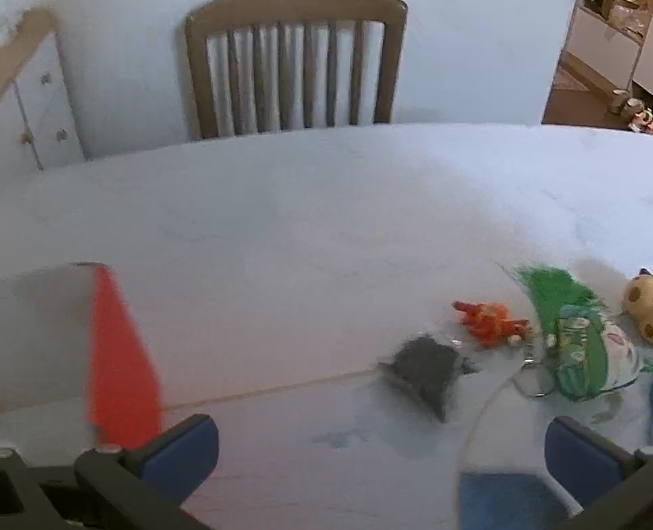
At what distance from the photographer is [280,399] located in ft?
1.005

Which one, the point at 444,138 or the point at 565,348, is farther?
the point at 444,138

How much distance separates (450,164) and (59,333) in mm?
387

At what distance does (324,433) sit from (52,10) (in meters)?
1.061

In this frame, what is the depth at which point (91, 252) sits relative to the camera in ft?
1.312

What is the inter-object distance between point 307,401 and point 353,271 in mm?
117

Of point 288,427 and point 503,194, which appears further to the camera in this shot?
point 503,194

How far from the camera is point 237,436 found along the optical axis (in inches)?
11.33

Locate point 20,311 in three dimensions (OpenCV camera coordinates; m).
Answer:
(-0.171, 0.022, 0.242)

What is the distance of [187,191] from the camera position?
0.455 metres

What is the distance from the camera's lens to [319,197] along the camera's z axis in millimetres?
447

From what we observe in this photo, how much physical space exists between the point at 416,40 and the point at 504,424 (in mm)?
1076

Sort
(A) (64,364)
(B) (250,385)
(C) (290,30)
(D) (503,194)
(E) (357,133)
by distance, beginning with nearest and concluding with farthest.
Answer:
(A) (64,364) → (B) (250,385) → (D) (503,194) → (E) (357,133) → (C) (290,30)

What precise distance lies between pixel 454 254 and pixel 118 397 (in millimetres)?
281

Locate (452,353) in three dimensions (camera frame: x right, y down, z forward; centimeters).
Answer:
(7.7, 5.4, 30.1)

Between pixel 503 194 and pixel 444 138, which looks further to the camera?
pixel 444 138

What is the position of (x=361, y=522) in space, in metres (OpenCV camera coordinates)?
(0.016, 0.140, 0.250)

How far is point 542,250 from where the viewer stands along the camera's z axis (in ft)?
1.335

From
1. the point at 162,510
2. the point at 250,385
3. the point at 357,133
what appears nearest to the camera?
the point at 162,510

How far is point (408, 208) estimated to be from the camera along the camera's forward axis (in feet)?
1.443

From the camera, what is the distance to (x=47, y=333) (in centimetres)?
25.7

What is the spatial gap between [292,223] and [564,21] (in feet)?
3.855

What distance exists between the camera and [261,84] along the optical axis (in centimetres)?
103.2
